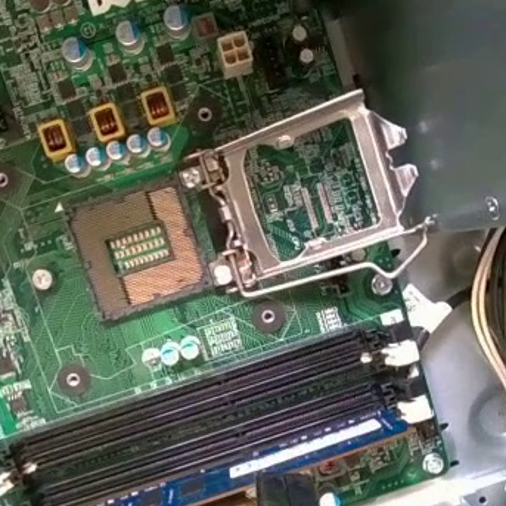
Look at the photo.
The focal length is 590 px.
the processor socket near (140, 254) width, estimated: 1.6 inches
camera-to-ram near (185, 489) distance: 7.8 inches
Euclidean the green motherboard near (37, 372)–the processor socket near (140, 254): 2.3 inches
